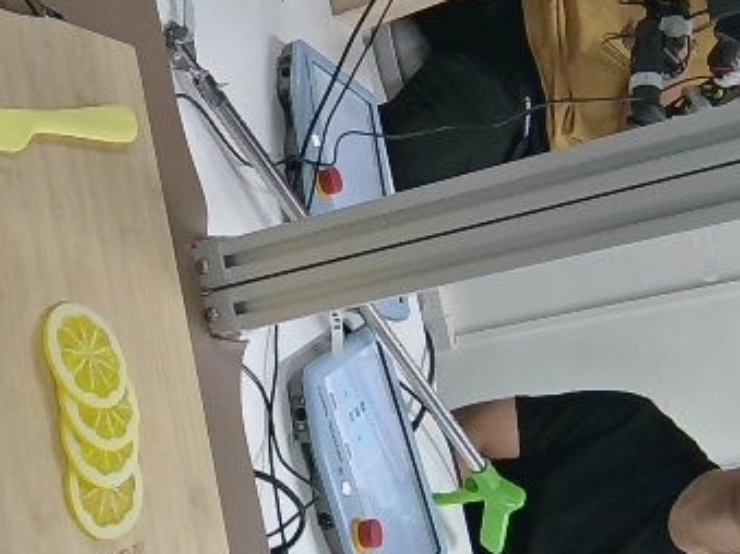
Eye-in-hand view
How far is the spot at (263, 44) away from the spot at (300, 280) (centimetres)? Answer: 52.6
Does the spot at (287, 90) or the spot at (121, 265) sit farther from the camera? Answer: spot at (287, 90)
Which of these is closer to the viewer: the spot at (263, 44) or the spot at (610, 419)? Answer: spot at (263, 44)
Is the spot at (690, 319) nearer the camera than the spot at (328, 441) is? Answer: no
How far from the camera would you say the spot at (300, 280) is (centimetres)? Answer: 64.1
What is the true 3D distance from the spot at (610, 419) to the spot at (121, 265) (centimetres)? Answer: 117.3
